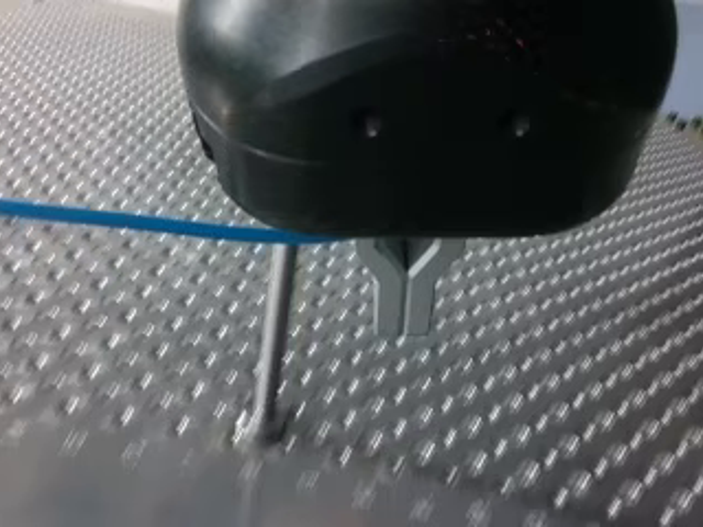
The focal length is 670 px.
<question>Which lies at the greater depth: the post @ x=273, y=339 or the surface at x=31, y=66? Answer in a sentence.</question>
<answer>The farther one is the surface at x=31, y=66.</answer>
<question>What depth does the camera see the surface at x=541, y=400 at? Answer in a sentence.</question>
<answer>It's 293 mm away.</answer>
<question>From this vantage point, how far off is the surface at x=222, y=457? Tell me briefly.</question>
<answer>Depth: 233 mm.</answer>
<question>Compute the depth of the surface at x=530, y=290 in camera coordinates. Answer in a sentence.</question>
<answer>It's 380 mm away.</answer>
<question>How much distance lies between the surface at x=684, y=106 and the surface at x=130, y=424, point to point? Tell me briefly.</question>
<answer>Roughly 944 mm in a straight line.</answer>
